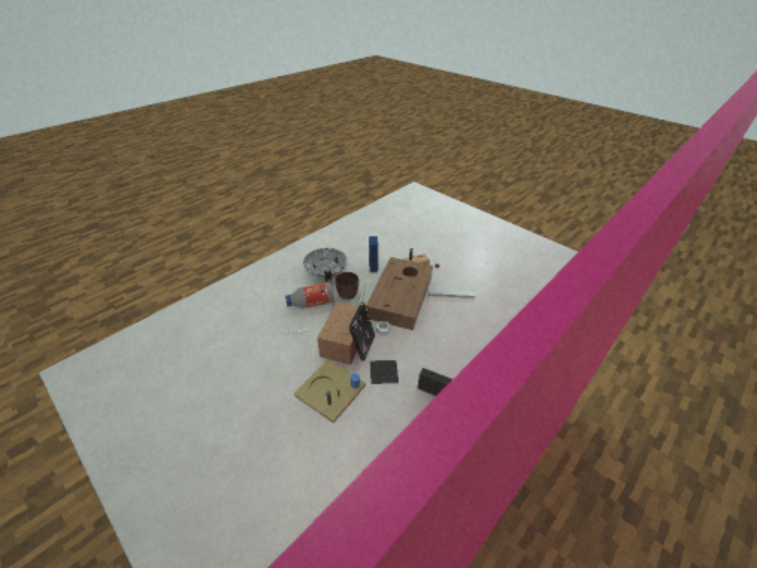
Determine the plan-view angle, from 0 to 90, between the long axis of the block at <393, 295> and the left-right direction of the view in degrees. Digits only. 72
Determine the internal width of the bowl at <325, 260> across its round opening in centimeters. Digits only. 11.9
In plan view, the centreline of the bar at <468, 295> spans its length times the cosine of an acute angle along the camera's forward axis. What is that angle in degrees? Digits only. 87
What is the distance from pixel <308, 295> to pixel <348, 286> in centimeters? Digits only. 13.3
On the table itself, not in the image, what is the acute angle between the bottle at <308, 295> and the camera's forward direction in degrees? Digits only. 72
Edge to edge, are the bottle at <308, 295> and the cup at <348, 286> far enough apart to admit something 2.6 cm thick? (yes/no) No.
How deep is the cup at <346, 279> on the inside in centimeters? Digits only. 4.7
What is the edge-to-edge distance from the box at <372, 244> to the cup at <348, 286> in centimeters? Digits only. 7.7
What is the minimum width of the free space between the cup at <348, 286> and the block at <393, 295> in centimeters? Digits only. 4.6
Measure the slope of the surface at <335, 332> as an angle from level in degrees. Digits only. 1
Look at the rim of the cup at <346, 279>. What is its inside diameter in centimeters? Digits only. 6.0
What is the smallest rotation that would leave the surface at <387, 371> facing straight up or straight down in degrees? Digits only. 0
